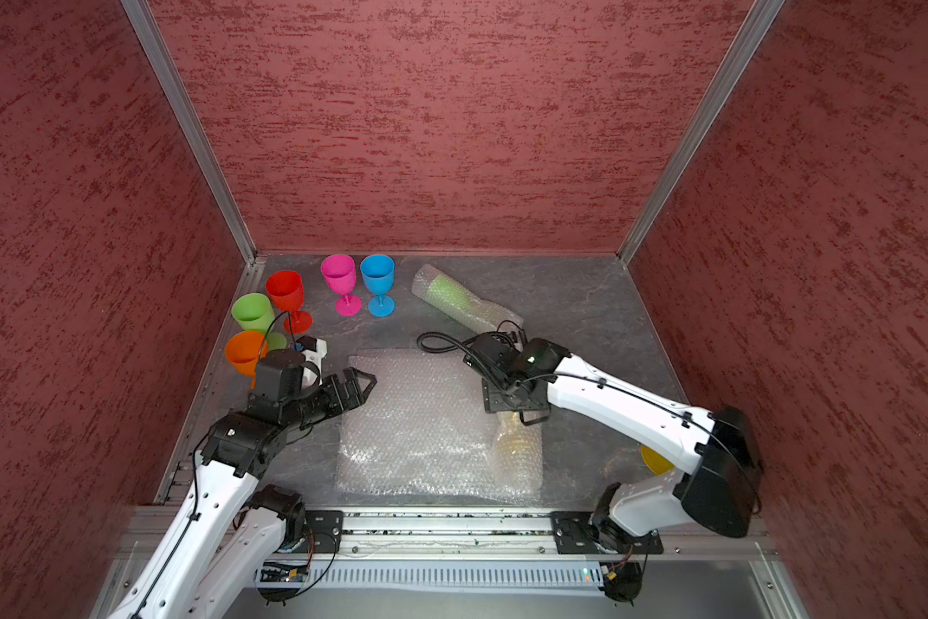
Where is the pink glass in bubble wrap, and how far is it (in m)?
(339, 272), 0.991 m
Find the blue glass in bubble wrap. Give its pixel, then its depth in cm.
(378, 270), 99.7 cm
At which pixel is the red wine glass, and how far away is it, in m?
(285, 291), 0.926 m
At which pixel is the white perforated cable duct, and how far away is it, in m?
(583, 572), 0.720 m
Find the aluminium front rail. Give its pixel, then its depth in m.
(400, 531), 0.773 m
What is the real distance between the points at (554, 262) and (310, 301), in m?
0.745
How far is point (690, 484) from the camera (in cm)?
44.5
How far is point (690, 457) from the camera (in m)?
0.431
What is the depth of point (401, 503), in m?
0.792
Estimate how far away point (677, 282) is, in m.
1.029
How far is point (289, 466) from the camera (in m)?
0.837
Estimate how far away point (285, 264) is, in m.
1.206
